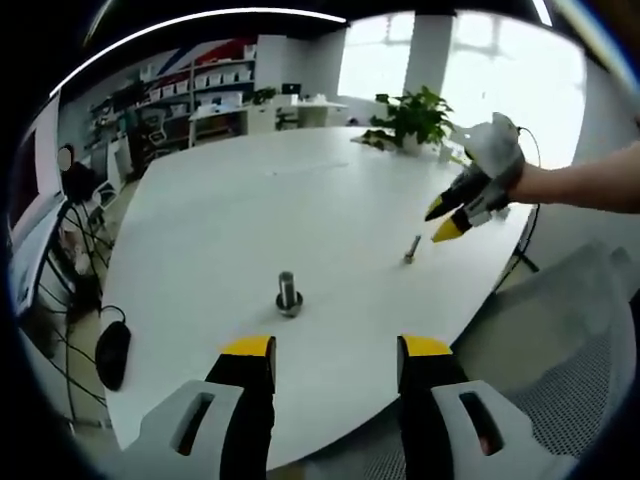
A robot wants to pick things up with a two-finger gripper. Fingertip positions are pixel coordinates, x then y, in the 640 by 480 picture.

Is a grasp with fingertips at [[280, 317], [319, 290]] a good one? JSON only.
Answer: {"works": false, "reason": "slips"}

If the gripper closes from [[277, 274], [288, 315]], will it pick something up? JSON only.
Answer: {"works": true}

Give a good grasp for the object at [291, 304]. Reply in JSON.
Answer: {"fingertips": [[273, 310], [309, 282]]}

